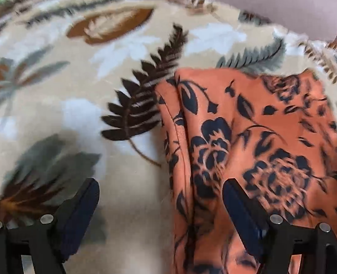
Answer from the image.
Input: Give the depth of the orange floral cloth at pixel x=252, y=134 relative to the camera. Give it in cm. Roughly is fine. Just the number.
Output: 15
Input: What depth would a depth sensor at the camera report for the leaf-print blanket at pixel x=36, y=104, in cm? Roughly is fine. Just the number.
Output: 19
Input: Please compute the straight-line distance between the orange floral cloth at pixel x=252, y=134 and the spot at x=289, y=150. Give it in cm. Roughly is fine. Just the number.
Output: 5
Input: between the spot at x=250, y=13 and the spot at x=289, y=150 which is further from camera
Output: spot at x=250, y=13
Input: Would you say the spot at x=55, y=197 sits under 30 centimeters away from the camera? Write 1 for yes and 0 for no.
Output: 1
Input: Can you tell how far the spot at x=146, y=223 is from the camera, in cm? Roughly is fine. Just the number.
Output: 15
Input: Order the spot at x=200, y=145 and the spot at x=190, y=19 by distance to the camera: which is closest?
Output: spot at x=200, y=145
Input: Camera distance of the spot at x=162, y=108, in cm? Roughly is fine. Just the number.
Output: 16
